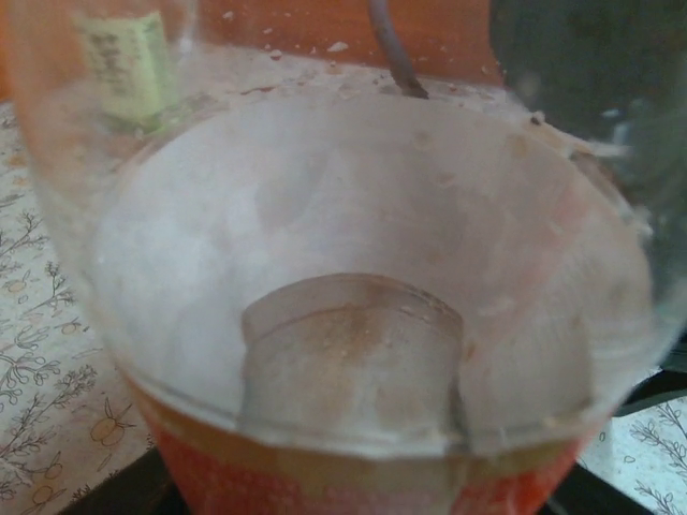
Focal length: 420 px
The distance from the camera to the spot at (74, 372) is twenty-one centimetres.
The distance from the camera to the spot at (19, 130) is forty centimetres.
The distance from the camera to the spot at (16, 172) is thirty-five centimetres.
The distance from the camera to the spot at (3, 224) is twenty-nine centimetres.
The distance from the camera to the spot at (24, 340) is twenty-two centimetres.
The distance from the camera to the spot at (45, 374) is twenty-one centimetres.
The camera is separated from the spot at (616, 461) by nineteen centimetres.
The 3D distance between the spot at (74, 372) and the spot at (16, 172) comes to twenty-three centimetres.
